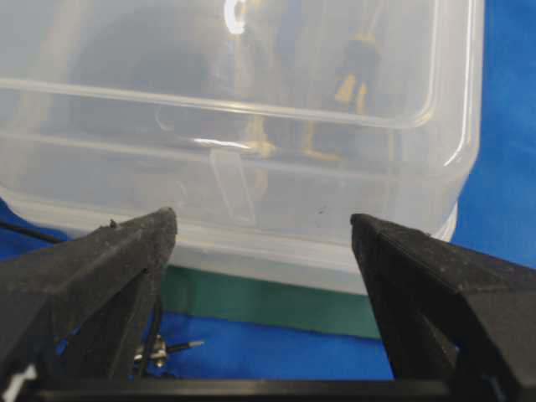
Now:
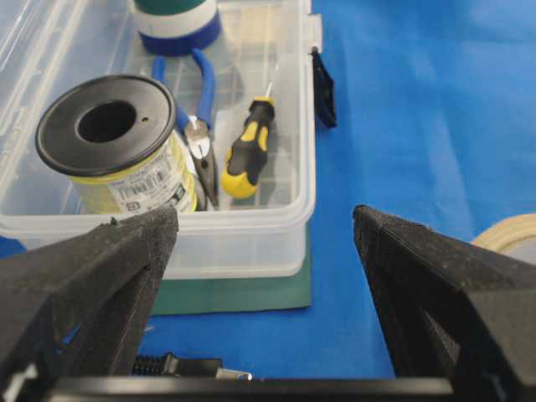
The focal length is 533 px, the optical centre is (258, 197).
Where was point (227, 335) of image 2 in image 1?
[288, 359]
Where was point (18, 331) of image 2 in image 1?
on the gripper
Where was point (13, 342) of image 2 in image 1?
on the gripper
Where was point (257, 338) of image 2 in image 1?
[324, 370]
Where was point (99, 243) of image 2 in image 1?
on the gripper
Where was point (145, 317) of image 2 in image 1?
on the gripper
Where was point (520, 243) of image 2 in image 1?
out of view
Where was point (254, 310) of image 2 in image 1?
[324, 333]
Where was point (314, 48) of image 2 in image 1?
out of view
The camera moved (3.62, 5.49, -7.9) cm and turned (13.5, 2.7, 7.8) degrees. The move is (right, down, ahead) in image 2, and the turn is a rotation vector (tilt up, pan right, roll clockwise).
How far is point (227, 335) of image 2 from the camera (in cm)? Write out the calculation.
In image 1: (288, 359)
Lens distortion: small
With the camera's turn undone = (288, 359) rotated by (-13.5, -2.7, -7.8) degrees = (298, 504)
Shift in y = 504 - 335 = 169 px
Pixels from centre = 504 - 197 = 307 px
Depth = (focal length * move down - pixels from centre * move ahead) / shift = (533 * 5.49 - 307 * (-7.9)) / 169 = (2926.17 - (-2425.3)) / 169 = 5351.47 / 169 = 31.7 cm
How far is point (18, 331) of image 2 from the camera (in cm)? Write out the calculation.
In image 1: it moves with the camera, so can't triangulate
Estimated depth: about 8.9 cm
